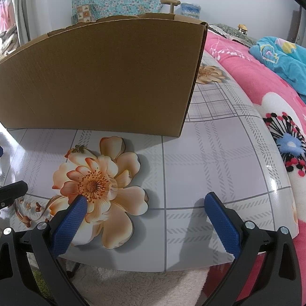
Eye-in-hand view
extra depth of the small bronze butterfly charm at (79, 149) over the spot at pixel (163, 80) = 4 cm
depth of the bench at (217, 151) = 14 cm
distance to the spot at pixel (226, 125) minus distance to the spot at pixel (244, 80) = -7 cm
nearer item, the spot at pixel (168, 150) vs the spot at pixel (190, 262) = The spot at pixel (190, 262)
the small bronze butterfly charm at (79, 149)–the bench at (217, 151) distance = 14 cm
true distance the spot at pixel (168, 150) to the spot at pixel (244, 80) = 23 cm
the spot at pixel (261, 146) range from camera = 13 cm
